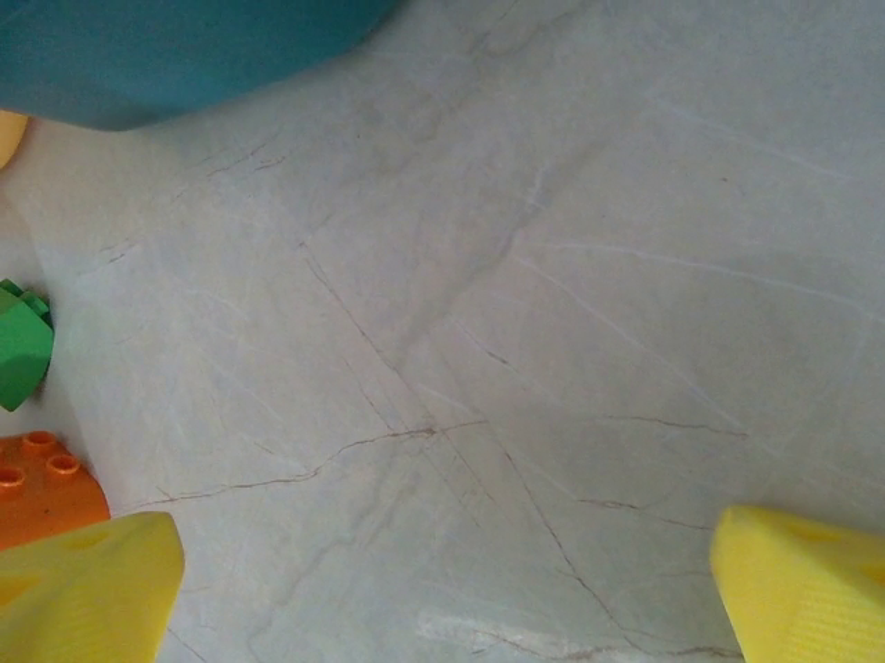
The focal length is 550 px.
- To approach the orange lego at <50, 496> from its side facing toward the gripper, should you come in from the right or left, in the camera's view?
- Right.
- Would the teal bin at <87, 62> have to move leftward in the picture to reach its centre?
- No.
